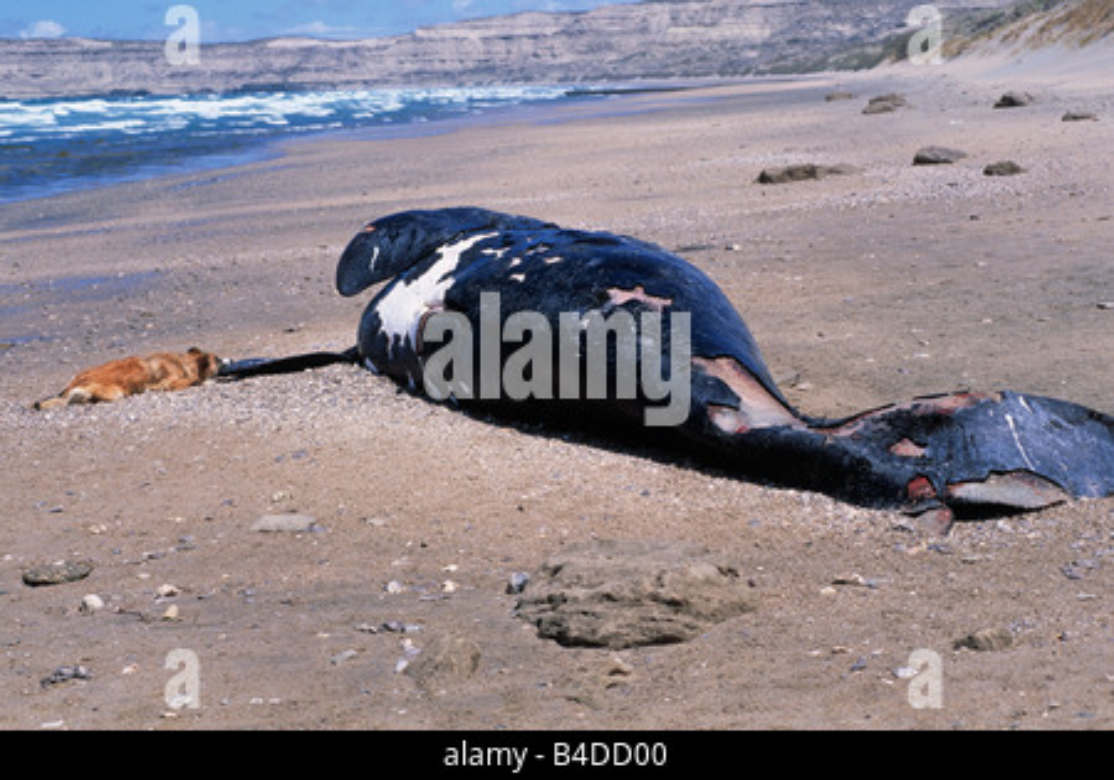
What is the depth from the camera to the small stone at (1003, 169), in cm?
1220.3
